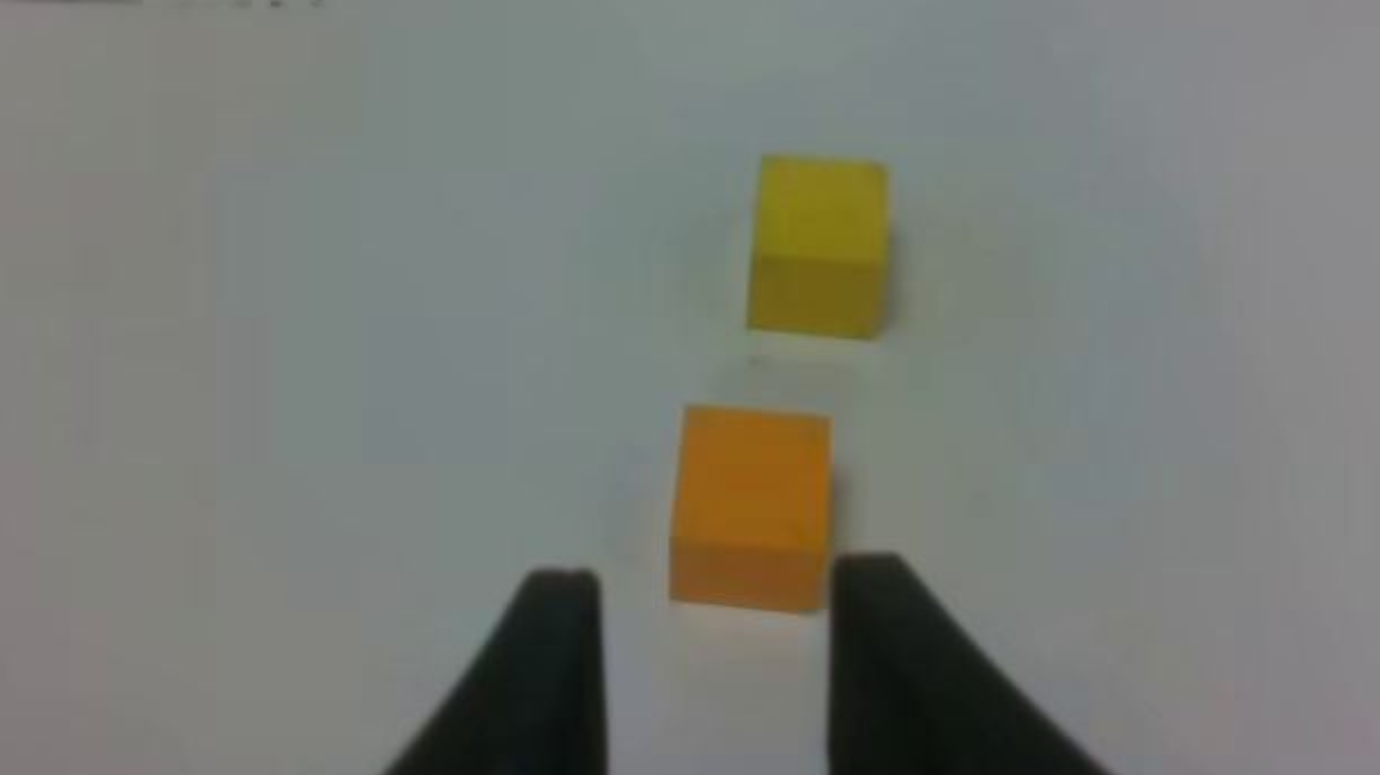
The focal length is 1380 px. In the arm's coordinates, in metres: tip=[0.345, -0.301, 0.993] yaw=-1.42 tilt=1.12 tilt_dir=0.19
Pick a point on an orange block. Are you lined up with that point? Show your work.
Orange block: pixel (753, 507)
Spot straight below the gripper: below the picture
Gap right in the picture: about 0.015 m
Gap up in the picture: about 0.137 m
Picture right, in the arm's axes = (cos(yaw), sin(yaw)) = (cos(-1.42), sin(-1.42)) = (0.150, -0.989)
Picture up, in the arm's axes = (-sin(yaw), cos(yaw)) = (0.989, 0.150)
Move = gap right * picture right + gap up * picture up = 0.015 * (0.150, -0.989) + 0.137 * (0.989, 0.150) = (0.138, 0.006) m
Goal = tip + move = (0.345, -0.301) + (0.138, 0.006) = (0.483, -0.295) m
Length of the move = sqrt(0.138^2 + 0.006^2) = 0.138 m
Lined up (within 0.02 m)? 0.138 >= 0.02, so no
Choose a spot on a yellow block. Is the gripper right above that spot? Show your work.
Yellow block: pixel (819, 244)
Spot straight below the gripper: below the picture
Gap right in the picture: about 0.040 m
Gap up in the picture: about 0.224 m
Picture right, in the arm's axes = (cos(yaw), sin(yaw)) = (cos(-1.42), sin(-1.42)) = (0.150, -0.989)
Picture up, in the arm's axes = (-sin(yaw), cos(yaw)) = (0.989, 0.150)
Move = gap right * picture right + gap up * picture up = 0.040 * (0.150, -0.989) + 0.224 * (0.989, 0.150) = (0.228, -0.006) m
Goal = tip + move = (0.345, -0.301) + (0.228, -0.006) = (0.573, -0.307) m
Length of the move = sqrt(0.228^2 + (-0.006)^2) = 0.228 m
Lined up (within 0.02 m)? 0.228 >= 0.02, so no
